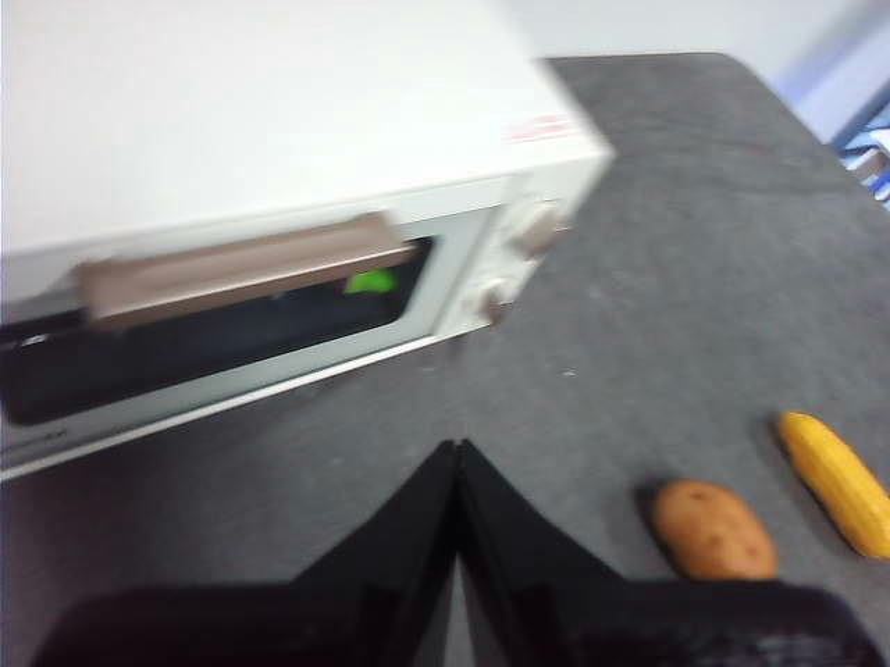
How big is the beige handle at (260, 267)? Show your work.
Actual size ≈ 13.4 cm
Edge pixels: (83, 299), (406, 242)
Apparent size = √((406 − 83)² + (299 − 242)²) = 328 px
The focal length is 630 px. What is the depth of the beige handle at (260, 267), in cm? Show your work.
Depth = focal length × actual size / apparent size = 630 × 13.4 / 328 = 25.7 cm
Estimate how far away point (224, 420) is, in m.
0.421
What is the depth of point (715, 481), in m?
0.522
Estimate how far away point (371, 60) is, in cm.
34.8
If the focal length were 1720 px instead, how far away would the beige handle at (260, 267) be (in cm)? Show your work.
Depth = focal length × actual size / apparent size = 1720 × 13.4 / 328 = 70.3 cm
